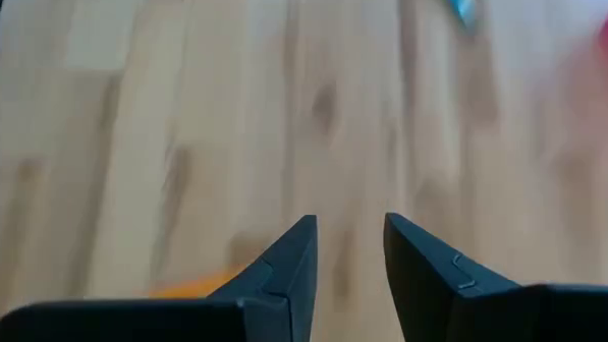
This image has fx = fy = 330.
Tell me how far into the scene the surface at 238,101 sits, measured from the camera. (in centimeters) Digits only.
25.7

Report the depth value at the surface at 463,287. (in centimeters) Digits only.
5.9

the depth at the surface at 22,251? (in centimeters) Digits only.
22.3

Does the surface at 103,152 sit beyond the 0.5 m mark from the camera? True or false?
false

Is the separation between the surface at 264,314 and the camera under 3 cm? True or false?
false

